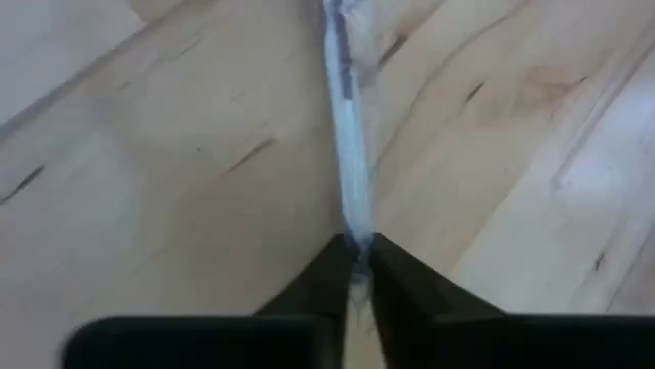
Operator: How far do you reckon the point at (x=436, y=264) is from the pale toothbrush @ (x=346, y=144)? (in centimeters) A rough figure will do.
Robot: 6 cm
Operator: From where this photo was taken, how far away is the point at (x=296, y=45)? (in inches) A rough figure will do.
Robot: 4 in
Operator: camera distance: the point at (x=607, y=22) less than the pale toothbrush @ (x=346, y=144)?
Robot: Nope
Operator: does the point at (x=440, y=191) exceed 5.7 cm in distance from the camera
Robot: Yep
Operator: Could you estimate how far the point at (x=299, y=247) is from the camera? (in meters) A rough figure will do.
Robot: 0.11 m
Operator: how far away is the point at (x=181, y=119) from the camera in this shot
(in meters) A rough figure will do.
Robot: 0.09 m
